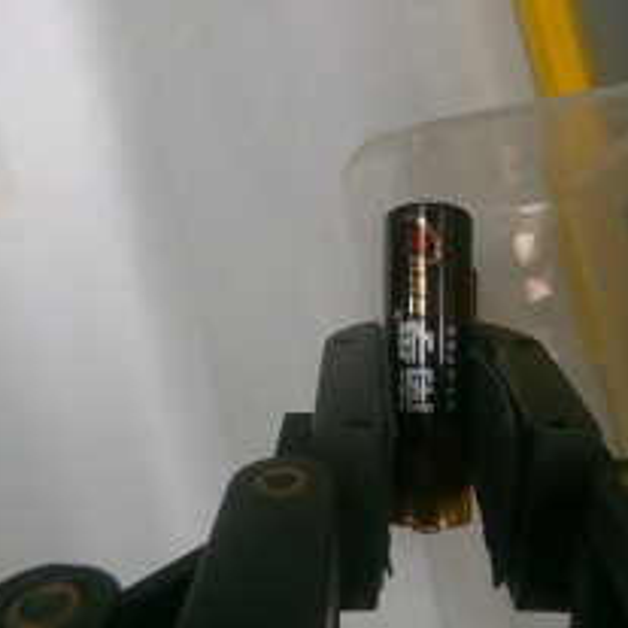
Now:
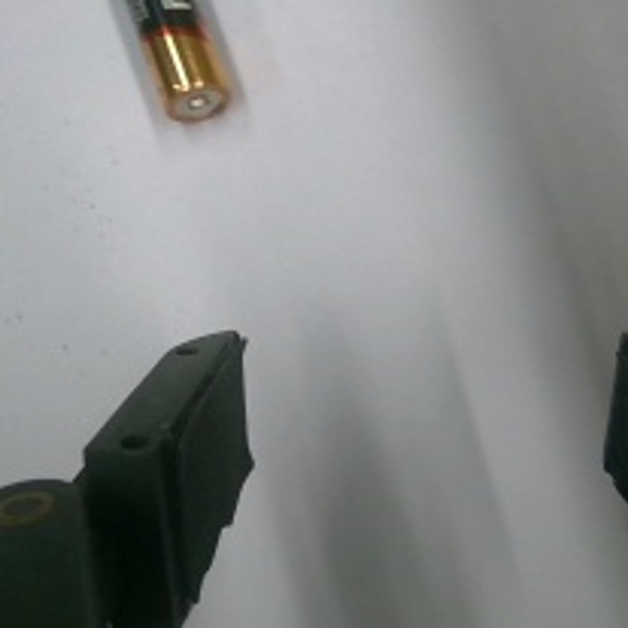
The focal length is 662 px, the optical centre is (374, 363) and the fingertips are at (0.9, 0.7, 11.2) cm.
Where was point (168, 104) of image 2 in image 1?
out of view
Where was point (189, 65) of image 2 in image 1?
out of view
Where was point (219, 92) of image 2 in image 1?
out of view
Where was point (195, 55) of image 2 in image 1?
out of view
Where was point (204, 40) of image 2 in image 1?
out of view
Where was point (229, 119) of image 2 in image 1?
out of view
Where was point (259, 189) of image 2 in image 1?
out of view
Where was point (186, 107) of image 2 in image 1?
out of view
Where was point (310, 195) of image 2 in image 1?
[34, 279]
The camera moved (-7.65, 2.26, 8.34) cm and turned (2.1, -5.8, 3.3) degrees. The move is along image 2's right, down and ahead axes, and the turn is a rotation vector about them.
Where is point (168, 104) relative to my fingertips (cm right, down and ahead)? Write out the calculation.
Same point in image 1: out of view, so can't triangulate
Depth: about 13.2 cm
Right of the camera = (x - centre x) * depth / focal length = (168 - 374) * 13.2 / 662 = -4.1 cm
Down from the camera = (y - centre y) * depth / focal length = (104 - 363) * 13.2 / 662 = -5.2 cm
From the fingertips = (right, down, depth) - fingertips = (-4.1, -5.2, 13.2) - (0.9, 0.7, 11.2) = (-5.0, -5.9, 2.0) cm
Between the fingers? no
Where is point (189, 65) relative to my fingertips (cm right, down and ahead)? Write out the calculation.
Same point in image 1: out of view, so can't triangulate
Depth: about 13.1 cm
Right of the camera = (x - centre x) * depth / focal length = (189 - 374) * 13.1 / 662 = -3.7 cm
Down from the camera = (y - centre y) * depth / focal length = (65 - 363) * 13.1 / 662 = -5.9 cm
From the fingertips = (right, down, depth) - fingertips = (-3.7, -5.9, 13.1) - (0.9, 0.7, 11.2) = (-4.6, -6.6, 1.9) cm
Between the fingers? no
